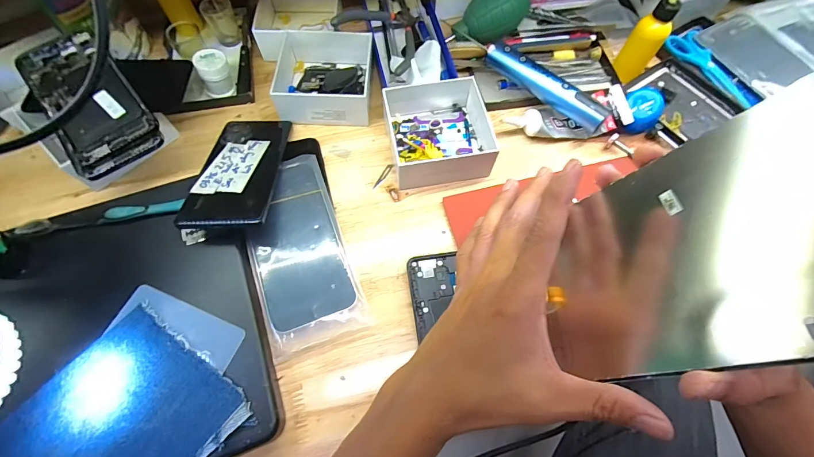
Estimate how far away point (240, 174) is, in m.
0.351
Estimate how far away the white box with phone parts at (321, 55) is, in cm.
42.0
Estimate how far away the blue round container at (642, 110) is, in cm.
40.4
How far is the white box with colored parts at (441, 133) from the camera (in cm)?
39.5
